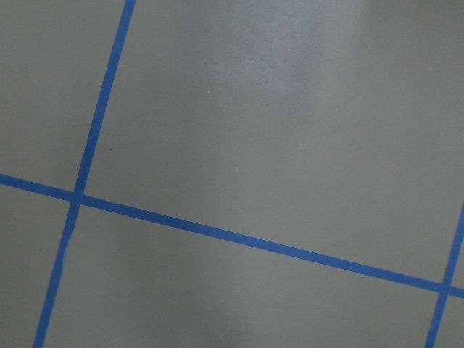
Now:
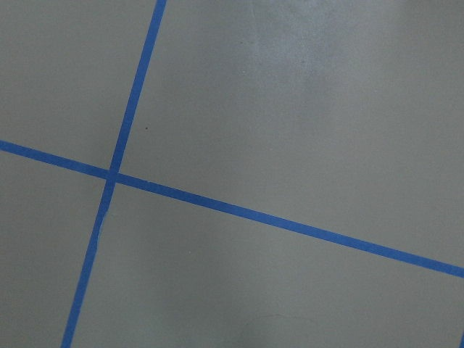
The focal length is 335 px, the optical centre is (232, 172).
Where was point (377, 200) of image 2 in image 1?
[341, 216]
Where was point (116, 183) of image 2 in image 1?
[81, 205]
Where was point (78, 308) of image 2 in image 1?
[44, 334]
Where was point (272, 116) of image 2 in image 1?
[238, 135]
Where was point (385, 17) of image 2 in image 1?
[345, 38]
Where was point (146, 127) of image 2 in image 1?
[111, 148]
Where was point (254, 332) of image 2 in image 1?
out of view
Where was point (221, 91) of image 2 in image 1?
[186, 111]
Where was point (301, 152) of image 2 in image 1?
[266, 171]
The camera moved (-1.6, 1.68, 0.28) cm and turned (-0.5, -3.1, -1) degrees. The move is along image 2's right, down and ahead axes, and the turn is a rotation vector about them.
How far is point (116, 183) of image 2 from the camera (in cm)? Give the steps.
In image 1: (81, 205)
Lens distortion: small
Without the rotation = (81, 205) rotated by (0.5, 3.1, 1) degrees = (102, 199)
Disparity in y = 199 - 183 = 16 px
Pixels from centre = 199 - 172 = 27 px
Depth = (focal length * move down - pixels from centre * move ahead) / disparity = (335 * 1.68 - 27 * 0.28) / 16 = (562.8 - 7.56) / 16 = 555.24 / 16 = 34.7 cm
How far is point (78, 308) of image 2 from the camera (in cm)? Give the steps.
In image 1: (44, 334)
Lens distortion: small
Without the rotation = (44, 334) rotated by (0.5, 3.1, 1) degrees = (65, 323)
Disparity in y = 323 - 308 = 15 px
Pixels from centre = 323 - 172 = 151 px
Depth = (focal length * move down - pixels from centre * move ahead) / disparity = (335 * 1.68 - 151 * 0.28) / 15 = (562.8 - 42.28) / 15 = 520.52 / 15 = 34.7 cm
